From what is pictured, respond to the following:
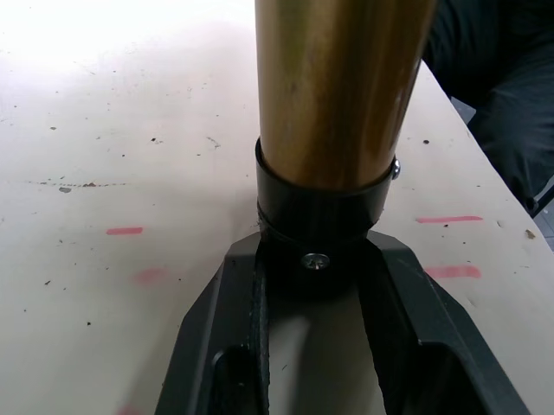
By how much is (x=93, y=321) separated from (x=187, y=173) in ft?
0.191

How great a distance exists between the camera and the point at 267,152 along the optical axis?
67 millimetres

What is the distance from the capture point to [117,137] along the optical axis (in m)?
0.139

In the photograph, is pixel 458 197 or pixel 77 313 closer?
pixel 77 313

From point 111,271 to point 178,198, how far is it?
3.2cm

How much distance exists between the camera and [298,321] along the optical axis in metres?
0.090

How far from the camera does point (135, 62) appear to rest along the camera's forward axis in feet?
0.582

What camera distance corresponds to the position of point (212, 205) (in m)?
0.117

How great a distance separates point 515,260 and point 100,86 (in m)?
0.183

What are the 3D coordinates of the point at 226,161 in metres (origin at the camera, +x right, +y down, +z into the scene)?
(-0.019, -0.017, 0.131)

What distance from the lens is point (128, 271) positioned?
99 mm

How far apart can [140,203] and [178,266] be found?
0.098 ft

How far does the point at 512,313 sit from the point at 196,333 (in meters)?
0.086

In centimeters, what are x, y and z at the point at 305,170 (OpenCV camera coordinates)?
(0.5, -0.7, 6.3)

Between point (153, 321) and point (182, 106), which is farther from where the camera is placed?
point (182, 106)

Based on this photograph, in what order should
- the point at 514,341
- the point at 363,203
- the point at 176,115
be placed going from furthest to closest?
the point at 176,115 > the point at 514,341 > the point at 363,203

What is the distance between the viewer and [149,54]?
0.600 feet

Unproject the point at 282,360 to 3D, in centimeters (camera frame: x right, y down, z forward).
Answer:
(0.2, 3.8, 8.4)

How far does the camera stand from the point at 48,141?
0.446ft

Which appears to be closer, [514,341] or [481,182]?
[514,341]

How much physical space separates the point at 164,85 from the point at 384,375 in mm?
153

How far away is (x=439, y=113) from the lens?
0.522ft

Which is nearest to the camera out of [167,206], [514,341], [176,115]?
[514,341]
